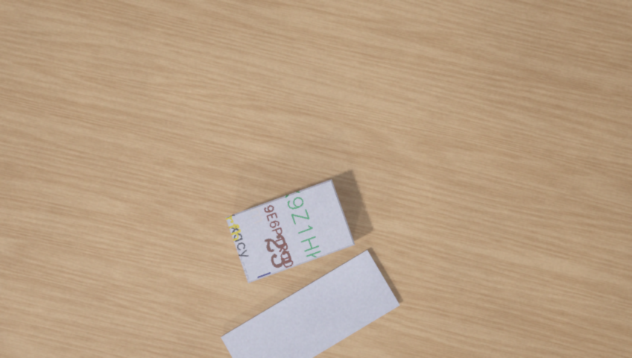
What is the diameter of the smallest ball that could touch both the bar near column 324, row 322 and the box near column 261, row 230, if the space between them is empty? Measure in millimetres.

~7mm.

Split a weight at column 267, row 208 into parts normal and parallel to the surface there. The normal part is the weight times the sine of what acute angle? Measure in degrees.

~88 deg.

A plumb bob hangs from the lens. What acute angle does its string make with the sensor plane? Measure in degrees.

~86 deg.

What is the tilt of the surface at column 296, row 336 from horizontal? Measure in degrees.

~0 deg.

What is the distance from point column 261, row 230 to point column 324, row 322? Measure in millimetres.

~61mm.

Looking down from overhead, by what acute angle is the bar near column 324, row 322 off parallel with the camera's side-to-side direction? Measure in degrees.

~31 deg.

